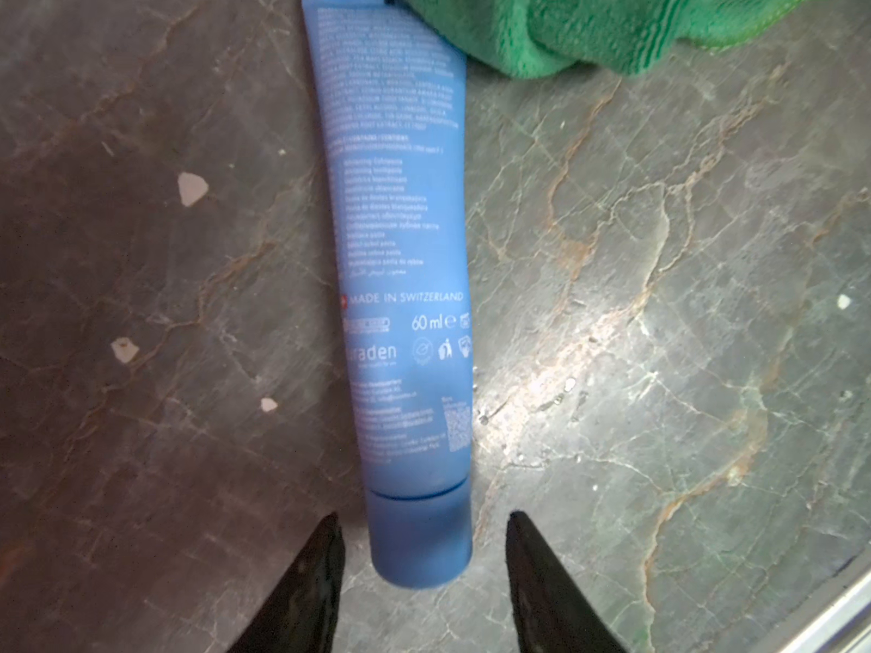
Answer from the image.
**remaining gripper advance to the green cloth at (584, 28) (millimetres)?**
The green cloth is 44 mm ahead.

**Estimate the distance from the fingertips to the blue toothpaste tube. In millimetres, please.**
It's 60 mm.

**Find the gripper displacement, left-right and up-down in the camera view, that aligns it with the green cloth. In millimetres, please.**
38 mm right and 107 mm up, then it's aligned.

